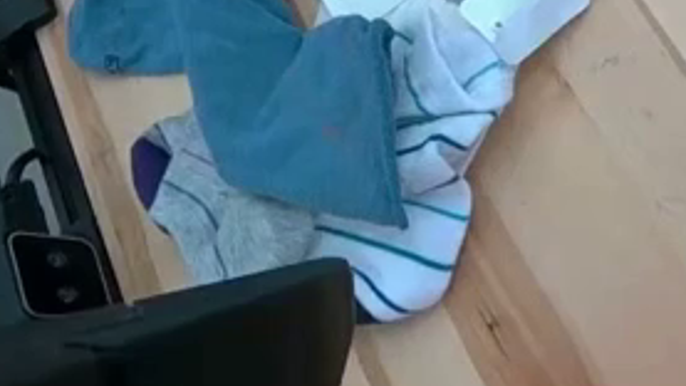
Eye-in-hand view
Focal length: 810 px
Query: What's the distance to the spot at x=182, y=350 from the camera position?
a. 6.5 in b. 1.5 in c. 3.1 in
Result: c. 3.1 in
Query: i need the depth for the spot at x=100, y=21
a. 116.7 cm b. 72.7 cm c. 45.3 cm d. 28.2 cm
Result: c. 45.3 cm
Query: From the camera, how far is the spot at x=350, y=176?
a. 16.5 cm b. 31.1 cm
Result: b. 31.1 cm
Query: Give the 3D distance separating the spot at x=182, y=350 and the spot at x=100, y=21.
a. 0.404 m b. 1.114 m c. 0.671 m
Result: a. 0.404 m
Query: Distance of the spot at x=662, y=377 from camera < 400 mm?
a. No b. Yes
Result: b. Yes
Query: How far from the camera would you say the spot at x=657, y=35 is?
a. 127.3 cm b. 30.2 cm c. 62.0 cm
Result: b. 30.2 cm
